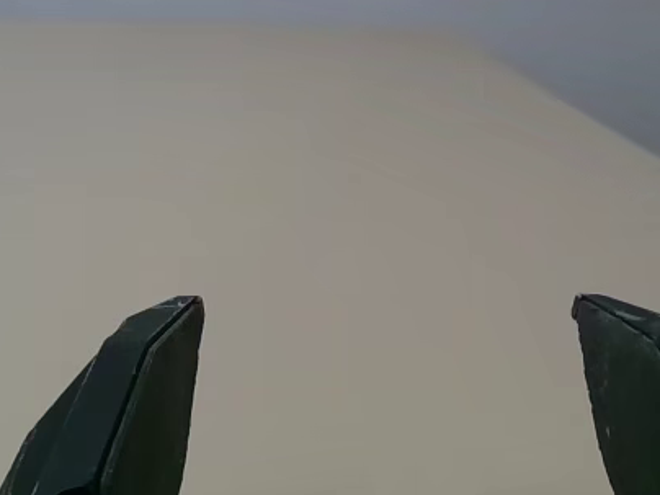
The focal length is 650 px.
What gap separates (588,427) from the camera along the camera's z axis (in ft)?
0.766

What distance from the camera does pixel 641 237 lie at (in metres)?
0.384

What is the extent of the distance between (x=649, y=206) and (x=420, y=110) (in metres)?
0.237

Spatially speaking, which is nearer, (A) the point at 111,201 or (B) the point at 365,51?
(A) the point at 111,201

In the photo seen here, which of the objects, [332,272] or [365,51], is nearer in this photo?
[332,272]

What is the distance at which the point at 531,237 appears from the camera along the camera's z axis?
1.233 ft

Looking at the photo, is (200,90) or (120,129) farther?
(200,90)

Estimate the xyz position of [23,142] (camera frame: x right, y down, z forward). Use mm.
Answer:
(-227, -77, 484)

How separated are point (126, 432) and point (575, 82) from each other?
2.866ft

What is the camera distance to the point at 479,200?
42.4cm

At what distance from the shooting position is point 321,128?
1.776 ft

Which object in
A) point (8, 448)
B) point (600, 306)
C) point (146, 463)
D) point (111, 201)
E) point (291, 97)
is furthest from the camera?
point (291, 97)

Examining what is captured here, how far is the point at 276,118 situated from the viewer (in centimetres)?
56.1

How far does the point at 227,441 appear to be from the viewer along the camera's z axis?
219 mm

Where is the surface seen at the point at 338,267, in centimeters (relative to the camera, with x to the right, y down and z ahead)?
(0.5, 1.0, 33.4)

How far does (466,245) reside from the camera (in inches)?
14.28

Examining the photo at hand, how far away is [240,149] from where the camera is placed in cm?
49.0

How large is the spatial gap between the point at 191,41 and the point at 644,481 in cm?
80.1

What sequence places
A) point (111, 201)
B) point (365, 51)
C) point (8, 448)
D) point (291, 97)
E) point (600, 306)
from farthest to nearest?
point (365, 51)
point (291, 97)
point (111, 201)
point (8, 448)
point (600, 306)

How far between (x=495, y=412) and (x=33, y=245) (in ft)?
0.817

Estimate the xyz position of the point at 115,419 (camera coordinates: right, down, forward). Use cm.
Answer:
(-2.8, 2.2, 8.2)

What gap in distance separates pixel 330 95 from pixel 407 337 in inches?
15.28

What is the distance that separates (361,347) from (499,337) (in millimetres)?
62
